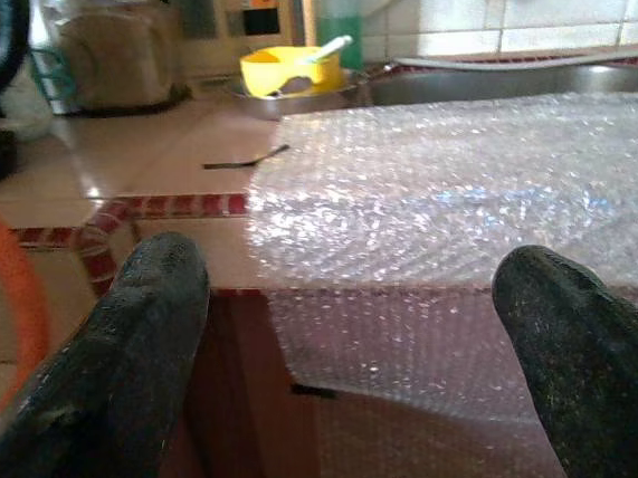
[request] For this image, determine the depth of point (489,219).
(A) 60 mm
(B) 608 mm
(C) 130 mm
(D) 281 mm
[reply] D
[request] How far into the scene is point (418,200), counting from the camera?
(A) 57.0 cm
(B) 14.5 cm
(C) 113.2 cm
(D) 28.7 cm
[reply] D
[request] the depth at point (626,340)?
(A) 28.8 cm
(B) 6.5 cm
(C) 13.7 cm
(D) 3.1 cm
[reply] B
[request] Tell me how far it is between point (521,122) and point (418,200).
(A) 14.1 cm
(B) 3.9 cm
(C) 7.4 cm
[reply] A
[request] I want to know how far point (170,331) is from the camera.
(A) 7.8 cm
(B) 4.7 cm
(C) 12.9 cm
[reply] A
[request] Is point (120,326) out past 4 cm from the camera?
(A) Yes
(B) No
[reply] A
